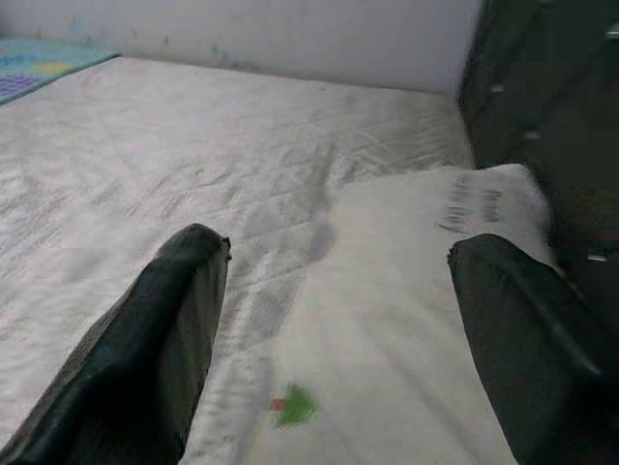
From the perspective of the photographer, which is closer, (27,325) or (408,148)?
(27,325)

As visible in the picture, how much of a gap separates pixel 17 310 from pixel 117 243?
16.2 centimetres

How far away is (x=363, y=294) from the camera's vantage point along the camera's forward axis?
1.251ft

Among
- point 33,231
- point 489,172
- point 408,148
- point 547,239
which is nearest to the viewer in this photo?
point 547,239

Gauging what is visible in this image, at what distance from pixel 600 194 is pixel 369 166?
516mm

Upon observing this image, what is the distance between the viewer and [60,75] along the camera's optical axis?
4.066ft

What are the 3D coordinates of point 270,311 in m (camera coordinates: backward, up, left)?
(-0.562, -0.113, 0.053)

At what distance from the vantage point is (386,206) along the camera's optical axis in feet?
1.636

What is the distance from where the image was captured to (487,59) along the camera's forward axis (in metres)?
0.918

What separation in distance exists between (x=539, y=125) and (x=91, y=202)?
2.505 ft

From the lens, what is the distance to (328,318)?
0.378 metres

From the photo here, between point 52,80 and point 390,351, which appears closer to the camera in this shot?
point 390,351

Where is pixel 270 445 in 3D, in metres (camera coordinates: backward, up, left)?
(-0.316, -0.169, 0.030)

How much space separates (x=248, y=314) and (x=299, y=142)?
523 mm

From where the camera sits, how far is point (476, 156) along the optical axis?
882mm

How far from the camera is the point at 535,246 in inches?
17.20

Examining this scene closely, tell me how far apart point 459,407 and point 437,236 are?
189 millimetres

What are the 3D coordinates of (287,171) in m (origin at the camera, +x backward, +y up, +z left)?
(-0.851, 0.127, 0.043)

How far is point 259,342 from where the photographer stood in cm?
52.1

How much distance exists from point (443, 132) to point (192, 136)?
0.634m

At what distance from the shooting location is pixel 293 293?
59.1 centimetres

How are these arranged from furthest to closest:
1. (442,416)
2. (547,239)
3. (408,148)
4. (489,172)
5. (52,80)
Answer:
(52,80) > (408,148) > (489,172) > (547,239) > (442,416)

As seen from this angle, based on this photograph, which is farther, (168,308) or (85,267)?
(85,267)
